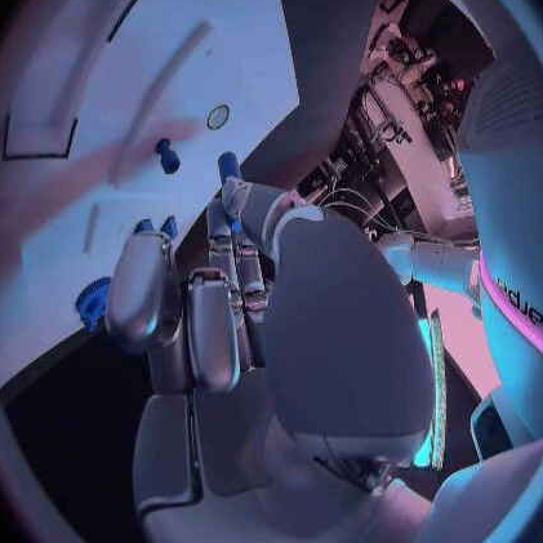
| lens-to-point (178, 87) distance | 7.6 cm |
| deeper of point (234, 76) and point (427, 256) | point (427, 256) |
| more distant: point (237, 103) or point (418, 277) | point (418, 277) |
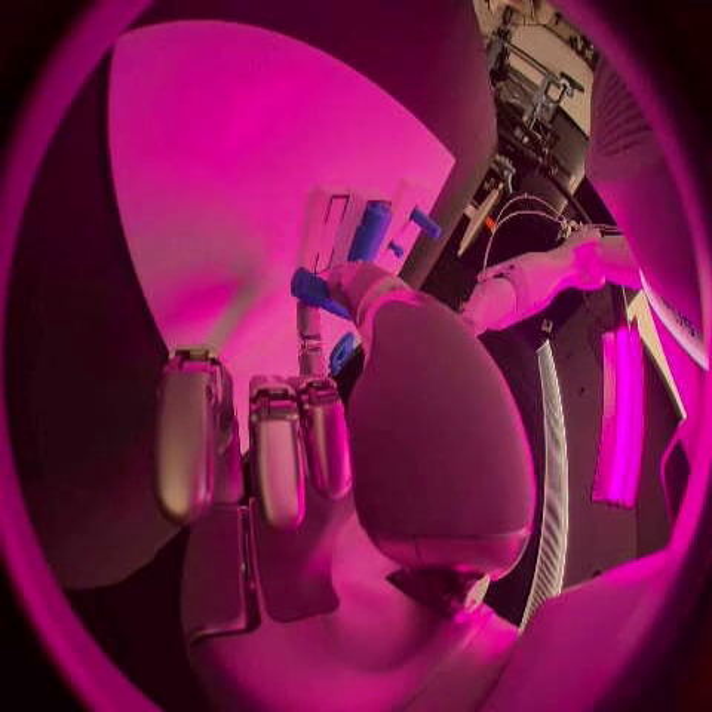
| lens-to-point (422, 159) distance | 17.7 cm |
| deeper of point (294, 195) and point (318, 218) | point (318, 218) |
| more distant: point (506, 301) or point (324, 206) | point (506, 301) |
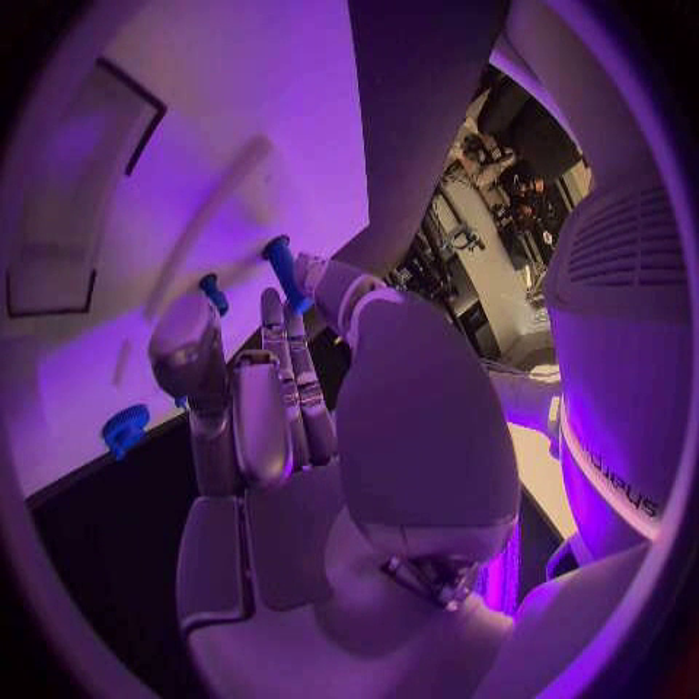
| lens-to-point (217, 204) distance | 7.1 cm |
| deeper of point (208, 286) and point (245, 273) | point (245, 273) |
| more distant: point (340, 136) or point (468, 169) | point (468, 169) |
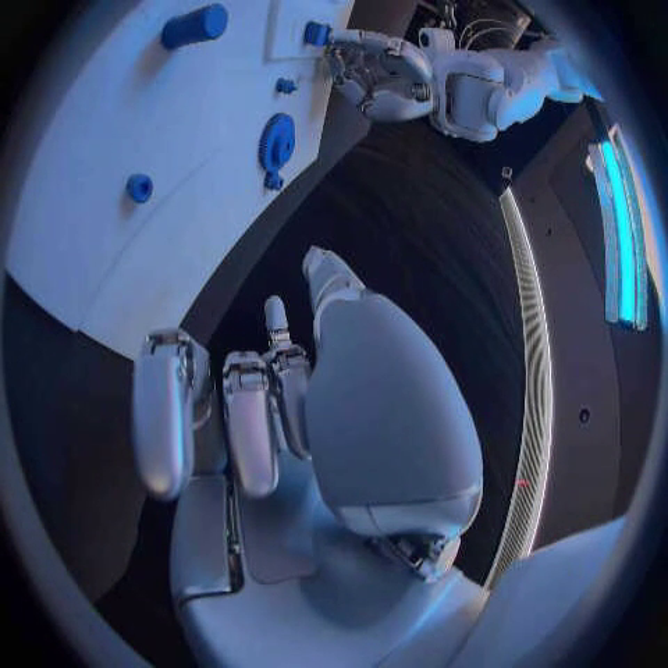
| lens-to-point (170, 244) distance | 11.2 cm |
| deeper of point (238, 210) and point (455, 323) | point (455, 323) |
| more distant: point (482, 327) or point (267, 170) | point (482, 327) |
